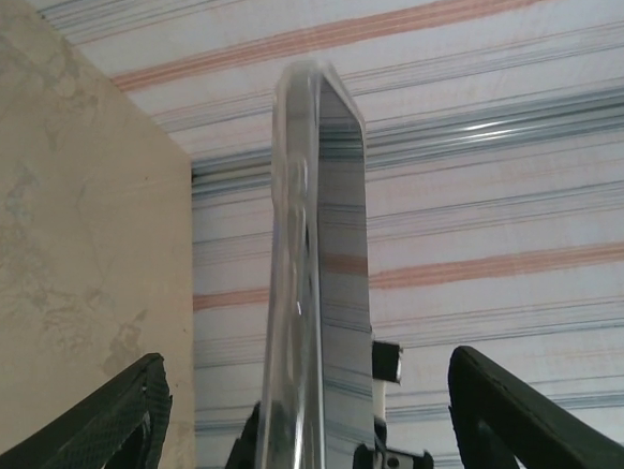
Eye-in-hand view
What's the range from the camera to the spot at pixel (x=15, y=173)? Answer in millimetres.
About 391 millimetres from the camera.

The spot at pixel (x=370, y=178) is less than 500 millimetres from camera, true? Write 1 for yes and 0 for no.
0

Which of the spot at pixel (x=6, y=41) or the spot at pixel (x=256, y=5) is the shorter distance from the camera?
Going with the spot at pixel (x=6, y=41).

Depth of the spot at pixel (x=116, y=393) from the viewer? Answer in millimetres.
Roughly 76 millimetres.

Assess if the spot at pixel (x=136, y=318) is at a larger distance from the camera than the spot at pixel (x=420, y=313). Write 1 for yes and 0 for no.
0

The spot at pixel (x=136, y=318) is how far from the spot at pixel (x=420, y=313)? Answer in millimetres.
Around 462 millimetres.

